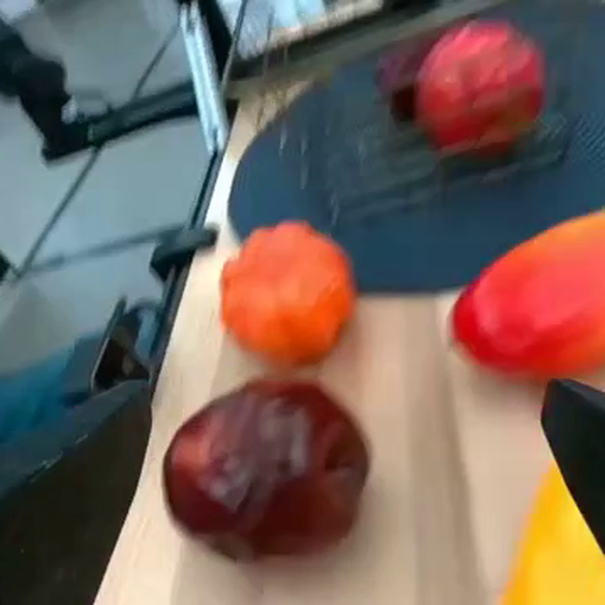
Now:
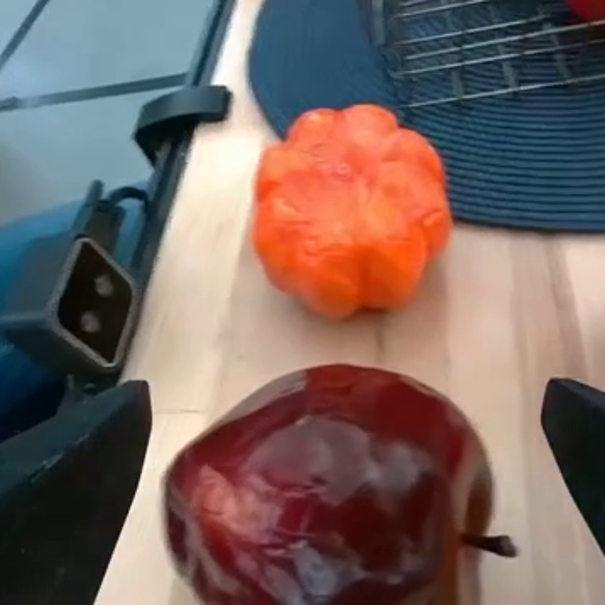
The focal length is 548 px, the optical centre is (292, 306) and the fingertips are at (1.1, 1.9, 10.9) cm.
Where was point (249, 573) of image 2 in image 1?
[205, 488]
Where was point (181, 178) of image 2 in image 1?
[183, 292]
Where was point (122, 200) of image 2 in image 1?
[140, 310]
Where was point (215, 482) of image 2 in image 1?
[187, 444]
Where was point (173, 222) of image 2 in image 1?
[177, 324]
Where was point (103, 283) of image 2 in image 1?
[127, 363]
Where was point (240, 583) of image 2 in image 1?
[199, 495]
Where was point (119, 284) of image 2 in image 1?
[138, 367]
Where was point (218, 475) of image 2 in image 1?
[189, 440]
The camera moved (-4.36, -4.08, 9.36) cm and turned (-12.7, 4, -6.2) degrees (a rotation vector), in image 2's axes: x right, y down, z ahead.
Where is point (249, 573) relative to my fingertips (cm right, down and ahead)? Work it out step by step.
In image 1: (205, 488)
Lens distortion: small
With the camera's turn undone = (205, 488) rotated by (12.7, -4, 6.2) degrees = (158, 350)
Disparity in y = 350 - 573 = -223 px
Pixels from centre = 350 - 306 = 44 px
Depth = (focal length * move down - pixels from centre * move ahead) / disparity = (548 * (-4.08) - 44 * 9.36) / (-223) = (-2235.84 - 411.84) / (-223) = -2647.68 / (-223) = 11.9 cm
Right of the camera = (x - centre x) * depth / focal length = (249 - 292) * 11.9 / 548 = -0.9 cm
Down from the camera = (y - centre y) * depth / focal length = (573 - 306) * 11.9 / 548 = 5.8 cm
Offset = (right, down, depth) - fingertips = (-0.9, 5.8, 11.9) - (1.1, 1.9, 10.9) = (-2.0, 3.9, 1.0) cm
Between the fingers? no
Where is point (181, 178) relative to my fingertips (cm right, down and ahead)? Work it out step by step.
In image 1: (183, 292)
Lens distortion: small
With the camera's turn undone = (183, 292) rotated by (12.7, -4, 6.2) degrees = (147, 152)
Disparity in x = 147 - 181 = -34 px
Pixels from centre = 147 - 292 = -145 px
Depth = (focal length * move right - pixels from centre * move ahead) / disparity = (548 * (-4.36) - (-145) * 9.36) / (-34) = (-2389.28 - (-1357.2)) / (-34) = -1032.08 / (-34) = 30.4 cm
Right of the camera = (x - centre x) * depth / focal length = (181 - 292) * 30.4 / 548 = -6.2 cm
Down from the camera = (y - centre y) * depth / focal length = (178 - 306) * 30.4 / 548 = -7.1 cm
Offset = (right, down, depth) - fingertips = (-6.2, -7.1, 30.4) - (1.1, 1.9, 10.9) = (-7.3, -9.0, 19.5) cm
Between the fingers? no
